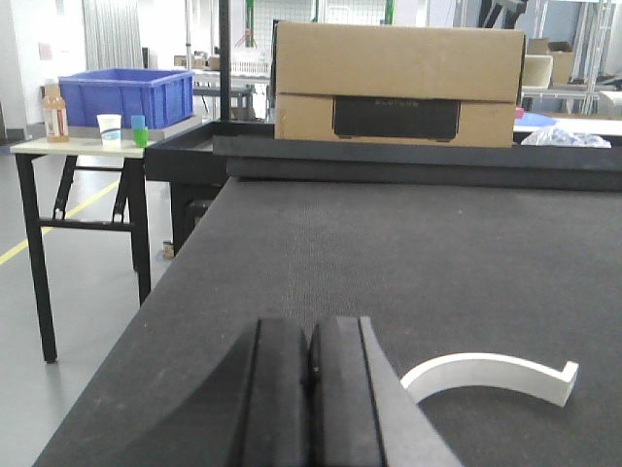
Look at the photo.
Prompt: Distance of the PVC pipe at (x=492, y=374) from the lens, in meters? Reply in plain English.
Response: Looks like 0.362 m.

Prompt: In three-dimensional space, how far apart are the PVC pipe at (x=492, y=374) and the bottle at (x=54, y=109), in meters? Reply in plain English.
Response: My estimate is 1.341 m.

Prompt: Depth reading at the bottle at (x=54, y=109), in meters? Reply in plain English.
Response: About 1.346 m from the camera.

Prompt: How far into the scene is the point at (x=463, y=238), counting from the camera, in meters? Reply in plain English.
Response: It's 0.658 m away.

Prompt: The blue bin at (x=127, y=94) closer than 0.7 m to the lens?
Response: no

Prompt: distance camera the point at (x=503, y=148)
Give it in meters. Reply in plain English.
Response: Approximately 0.897 m.

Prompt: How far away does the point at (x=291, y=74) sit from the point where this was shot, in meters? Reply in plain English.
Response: 0.895 m or so.

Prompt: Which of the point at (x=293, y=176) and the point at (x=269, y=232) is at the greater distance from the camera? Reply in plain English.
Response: The point at (x=293, y=176) is farther.

